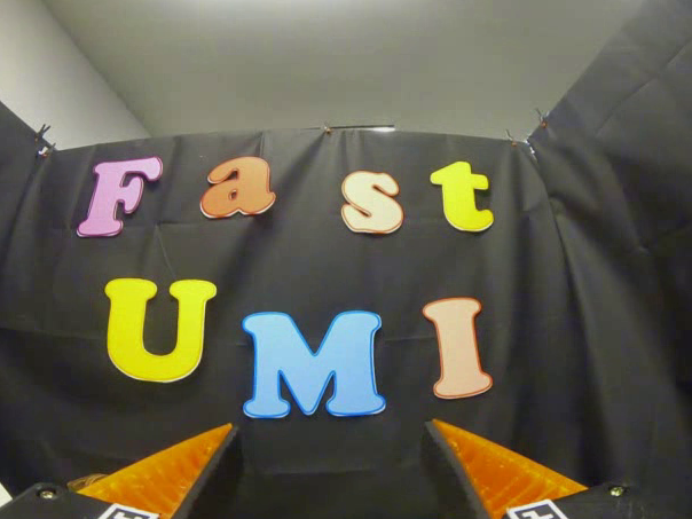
camera to pixel <258, 112> distance pls
A. 2.64 metres
B. 6.00 metres
C. 3.98 metres
-> A
Given pixel <171, 73> and pixel <99, 272>, return the one farther from the camera.
A. pixel <171, 73>
B. pixel <99, 272>
-> A
Would pixel <618, 235> be farther from the viewpoint than pixel <151, 99>?
A. No
B. Yes
-> A
